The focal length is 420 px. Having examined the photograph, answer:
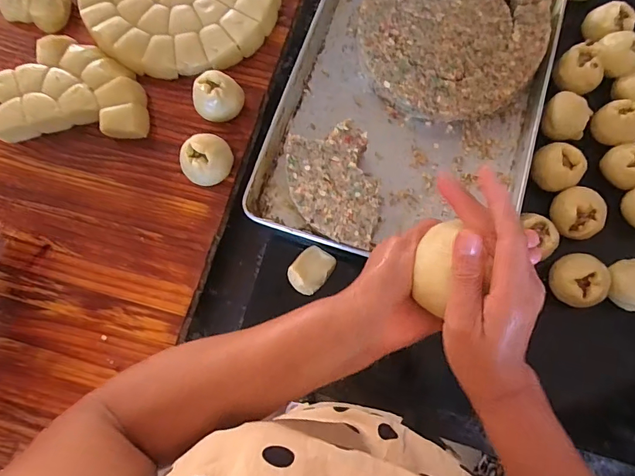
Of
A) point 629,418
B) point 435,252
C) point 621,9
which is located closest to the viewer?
point 435,252

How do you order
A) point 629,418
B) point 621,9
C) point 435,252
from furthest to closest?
point 621,9 → point 629,418 → point 435,252

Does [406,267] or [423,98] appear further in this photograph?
[423,98]

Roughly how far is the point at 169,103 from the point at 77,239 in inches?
10.31

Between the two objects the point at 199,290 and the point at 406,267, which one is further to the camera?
the point at 199,290

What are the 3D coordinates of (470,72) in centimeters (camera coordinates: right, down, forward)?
(25.0, -26.9, 65.9)

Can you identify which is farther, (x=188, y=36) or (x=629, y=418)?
(x=188, y=36)

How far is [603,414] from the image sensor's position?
0.579 meters

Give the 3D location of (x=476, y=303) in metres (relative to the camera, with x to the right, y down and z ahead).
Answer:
(0.103, 0.042, 0.261)

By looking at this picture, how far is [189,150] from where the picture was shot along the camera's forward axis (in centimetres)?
60.8

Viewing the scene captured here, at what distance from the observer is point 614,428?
567mm

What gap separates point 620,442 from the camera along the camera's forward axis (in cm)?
55.5

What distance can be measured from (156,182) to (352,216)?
32.3 cm

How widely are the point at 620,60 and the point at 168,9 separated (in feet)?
2.459

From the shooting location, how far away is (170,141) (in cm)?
69.1

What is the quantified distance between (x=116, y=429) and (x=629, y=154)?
740 mm

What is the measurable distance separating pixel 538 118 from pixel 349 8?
0.399m

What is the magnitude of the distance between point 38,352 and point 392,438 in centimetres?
52.5

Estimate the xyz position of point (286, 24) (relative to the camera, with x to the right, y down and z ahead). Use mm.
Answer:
(-53, -369, 722)

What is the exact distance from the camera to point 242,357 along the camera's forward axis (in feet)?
0.988

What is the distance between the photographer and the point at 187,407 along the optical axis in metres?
0.291

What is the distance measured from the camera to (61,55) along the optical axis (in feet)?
2.321

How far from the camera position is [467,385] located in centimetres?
28.9
